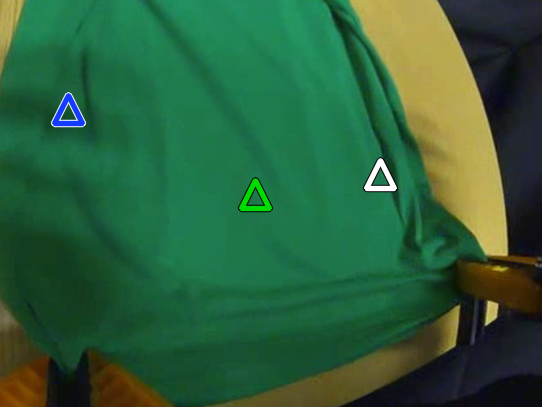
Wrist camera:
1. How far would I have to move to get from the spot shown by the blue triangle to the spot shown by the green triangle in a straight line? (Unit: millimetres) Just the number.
108
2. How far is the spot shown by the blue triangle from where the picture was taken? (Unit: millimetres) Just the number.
168
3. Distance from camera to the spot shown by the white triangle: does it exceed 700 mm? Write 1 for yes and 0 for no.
0
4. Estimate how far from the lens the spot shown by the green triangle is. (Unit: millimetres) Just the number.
227
